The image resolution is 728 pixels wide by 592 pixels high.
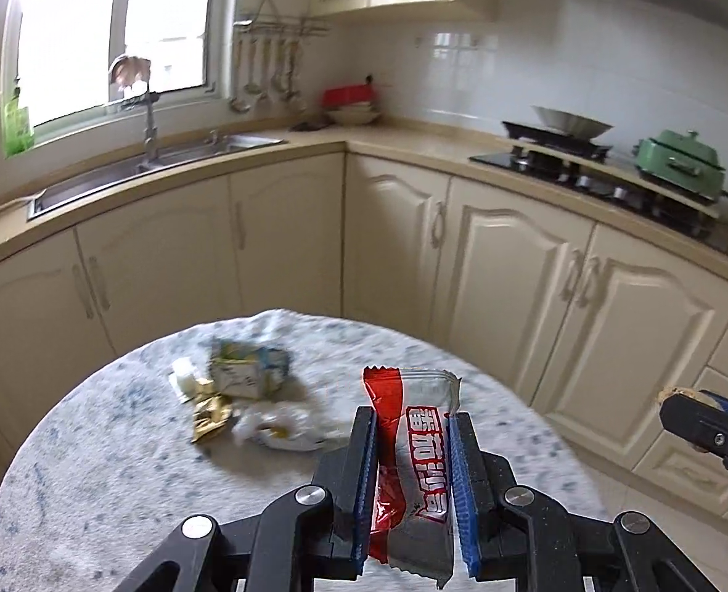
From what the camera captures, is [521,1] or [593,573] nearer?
[593,573]

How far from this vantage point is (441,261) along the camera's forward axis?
1126 millimetres

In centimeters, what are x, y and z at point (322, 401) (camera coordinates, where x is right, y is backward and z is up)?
(-4.0, -34.3, -9.6)

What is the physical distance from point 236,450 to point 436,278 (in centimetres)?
94.9

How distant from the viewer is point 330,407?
33.7 cm

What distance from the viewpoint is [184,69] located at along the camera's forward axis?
125.7 centimetres

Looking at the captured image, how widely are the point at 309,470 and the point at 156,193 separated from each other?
0.783 m

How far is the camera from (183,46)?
1.200 meters

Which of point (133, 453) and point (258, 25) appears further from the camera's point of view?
point (258, 25)

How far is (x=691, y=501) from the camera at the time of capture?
0.751m

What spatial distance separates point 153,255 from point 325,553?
0.950 m

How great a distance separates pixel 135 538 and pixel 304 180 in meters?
1.058

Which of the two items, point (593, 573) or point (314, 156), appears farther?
point (314, 156)

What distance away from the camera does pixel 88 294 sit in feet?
2.410

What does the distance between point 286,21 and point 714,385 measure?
2.005 metres

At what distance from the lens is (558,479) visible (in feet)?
0.855

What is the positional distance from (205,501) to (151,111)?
1.253 m

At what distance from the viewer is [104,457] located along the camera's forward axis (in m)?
0.268

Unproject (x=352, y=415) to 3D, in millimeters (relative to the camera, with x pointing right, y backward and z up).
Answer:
(-12, -328, -105)

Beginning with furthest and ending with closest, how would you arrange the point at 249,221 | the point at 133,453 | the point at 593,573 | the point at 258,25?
the point at 258,25 → the point at 249,221 → the point at 133,453 → the point at 593,573

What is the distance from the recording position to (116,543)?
20.1 cm

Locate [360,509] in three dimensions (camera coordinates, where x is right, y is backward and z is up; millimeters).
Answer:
(-2, -75, -46)

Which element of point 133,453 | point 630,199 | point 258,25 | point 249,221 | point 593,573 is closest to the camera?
point 593,573
